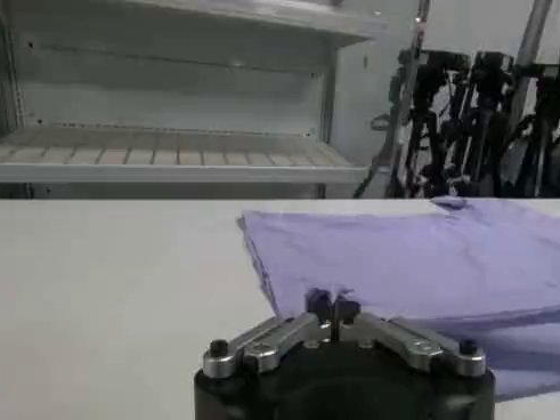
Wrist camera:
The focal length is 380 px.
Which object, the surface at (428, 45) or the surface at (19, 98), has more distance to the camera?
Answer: The surface at (428, 45) is the more distant one.
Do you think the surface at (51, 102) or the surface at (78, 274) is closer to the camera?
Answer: The surface at (78, 274) is closest.
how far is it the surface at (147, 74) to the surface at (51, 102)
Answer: About 26.8 cm, straight-line.
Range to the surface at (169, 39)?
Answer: Maybe 111.0 cm.
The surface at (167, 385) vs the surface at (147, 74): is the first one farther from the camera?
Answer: no
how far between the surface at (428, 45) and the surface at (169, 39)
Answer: Straight line: 104.1 cm.
